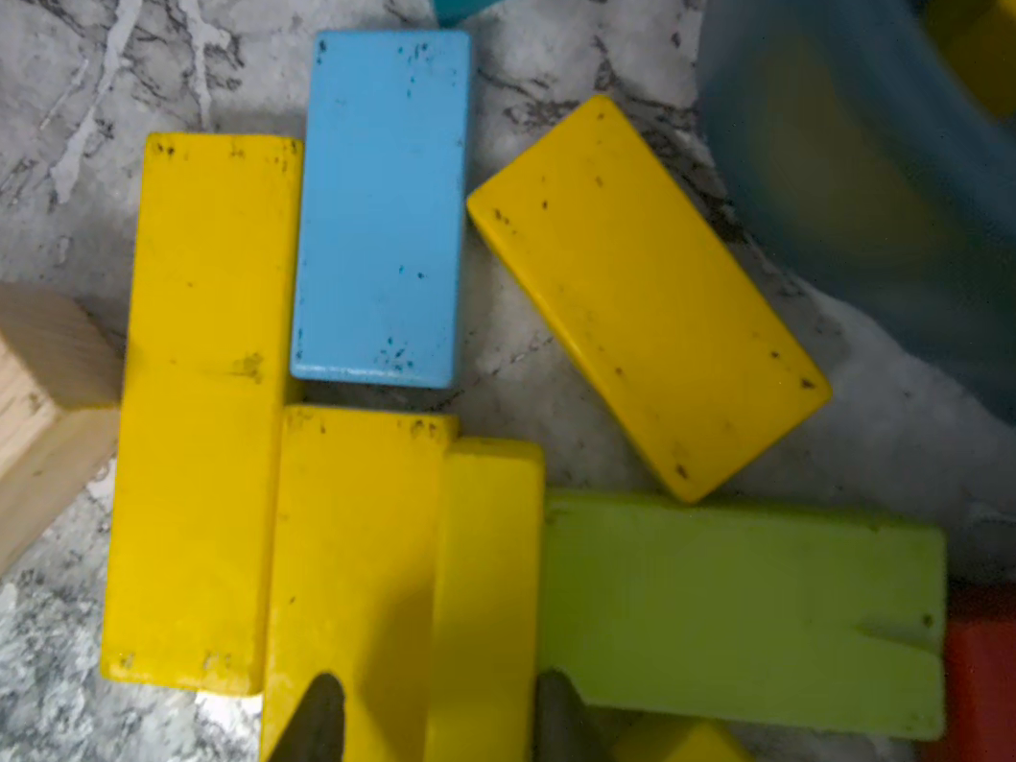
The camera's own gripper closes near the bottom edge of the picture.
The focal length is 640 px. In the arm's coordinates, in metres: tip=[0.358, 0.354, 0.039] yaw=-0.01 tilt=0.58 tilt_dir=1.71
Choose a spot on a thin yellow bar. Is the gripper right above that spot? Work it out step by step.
Thin yellow bar: pixel (482, 588)
Spot straight below the gripper: (440, 716)
Error right in the image ≈ 0.007 m
Error up in the image ≈ 0.018 m
Image right, in the arm's axes = (cos(yaw), sin(yaw)) = (cos(-0.01), sin(-0.01)) = (1.000, -0.010)
Image up, in the arm's axes = (-sin(yaw), cos(yaw)) = (0.010, 1.000)
Move = error right × image right + error up × image up = 0.007 × (1.000, -0.010) + 0.018 × (0.010, 1.000) = (0.007, 0.018) m
Target = tip + move = (0.358, 0.354) + (0.007, 0.018) = (0.365, 0.372) m
Length of the move = √(0.007² + 0.018²) = 0.019 m
Lined up (within 0.02 m)? 0.019 < 0.02, so yes
